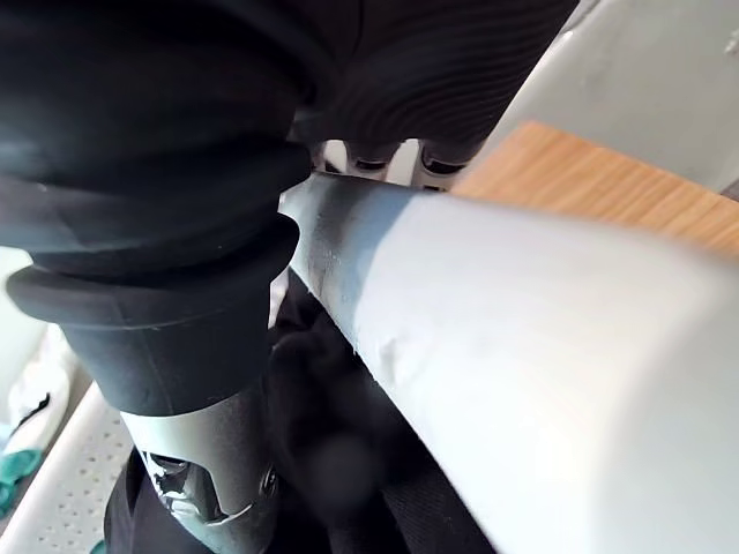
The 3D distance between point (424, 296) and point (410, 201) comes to 23 millimeters.
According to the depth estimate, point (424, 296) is 65 millimeters from the camera.
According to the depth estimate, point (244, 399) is 70 millimeters from the camera.
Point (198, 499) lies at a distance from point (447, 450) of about 56 millimeters.
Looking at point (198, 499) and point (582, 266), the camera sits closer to point (582, 266).
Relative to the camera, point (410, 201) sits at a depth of 75 millimeters.
